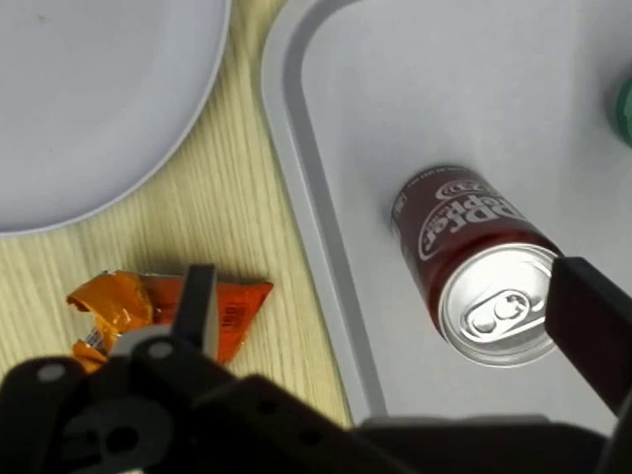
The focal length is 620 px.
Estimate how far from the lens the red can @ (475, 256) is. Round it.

24 cm.

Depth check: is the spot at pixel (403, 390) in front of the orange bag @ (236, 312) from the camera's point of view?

Nope.

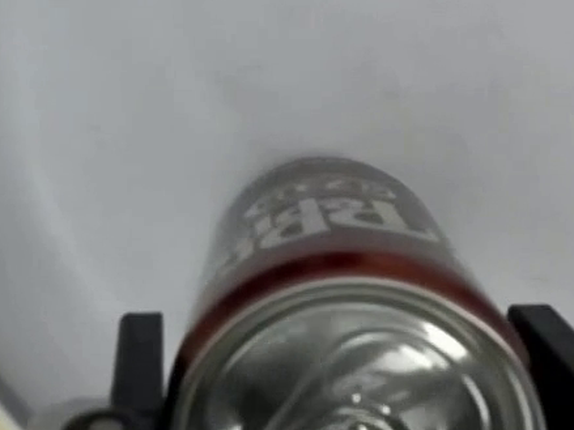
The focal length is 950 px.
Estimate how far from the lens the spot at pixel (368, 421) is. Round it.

14 cm.

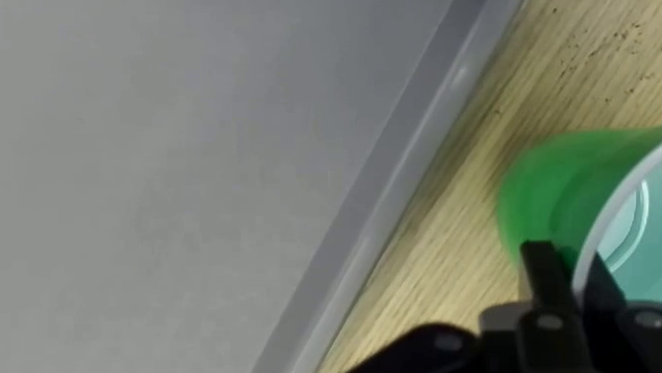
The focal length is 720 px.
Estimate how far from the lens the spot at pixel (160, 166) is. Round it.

28 cm.

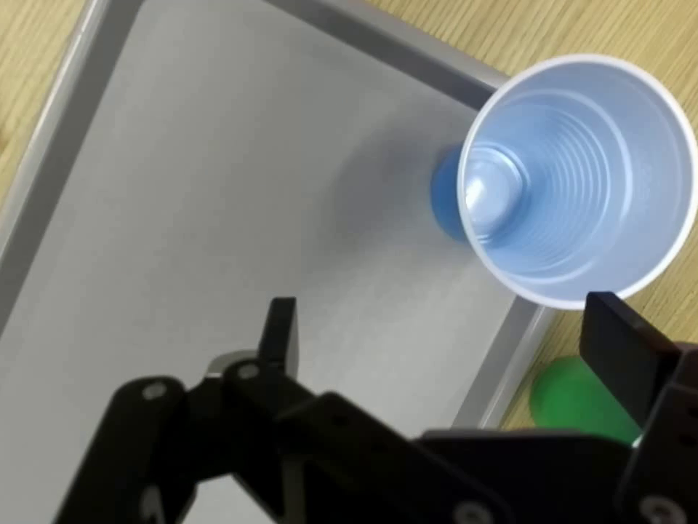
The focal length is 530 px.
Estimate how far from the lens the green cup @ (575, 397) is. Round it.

30 cm.

